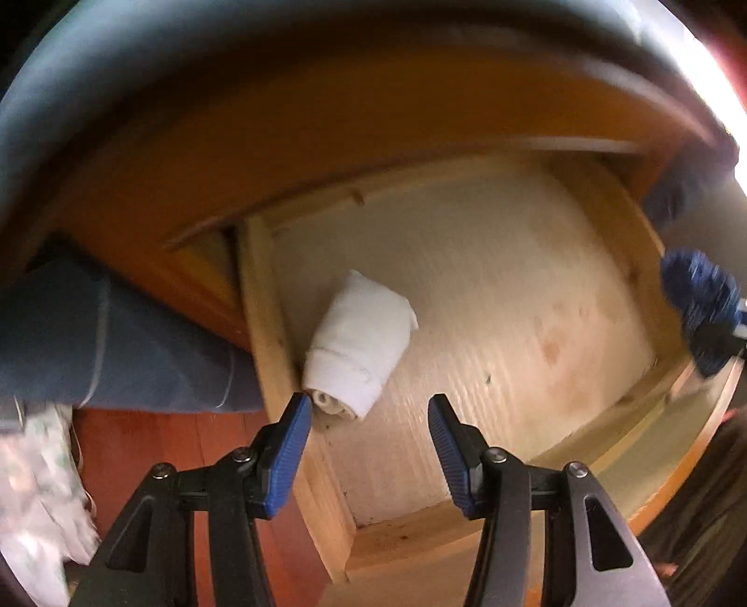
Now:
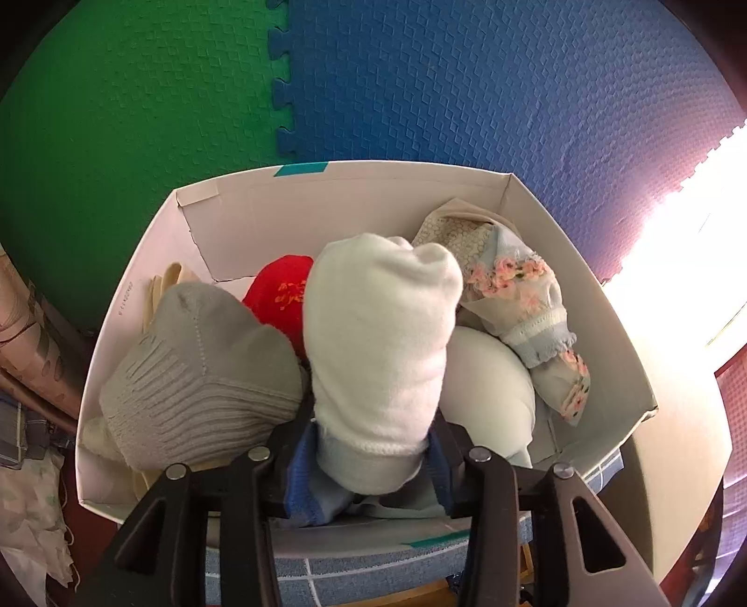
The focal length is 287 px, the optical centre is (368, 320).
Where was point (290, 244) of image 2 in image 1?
out of view
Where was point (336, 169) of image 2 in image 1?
out of view
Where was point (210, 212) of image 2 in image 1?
out of view
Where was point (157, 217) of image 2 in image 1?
out of view
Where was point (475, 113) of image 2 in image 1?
out of view
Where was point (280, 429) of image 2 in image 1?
on the gripper
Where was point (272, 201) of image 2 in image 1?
out of view
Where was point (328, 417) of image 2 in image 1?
moved
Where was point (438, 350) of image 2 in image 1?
moved
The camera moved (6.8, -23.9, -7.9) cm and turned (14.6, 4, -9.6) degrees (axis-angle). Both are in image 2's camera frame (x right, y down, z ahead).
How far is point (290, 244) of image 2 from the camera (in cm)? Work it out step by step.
Match in image 1: out of view, so can't triangulate
Estimated depth: about 23.7 cm
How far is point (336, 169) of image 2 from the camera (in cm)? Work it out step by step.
Match in image 1: out of view, so can't triangulate
Estimated depth: about 19.2 cm
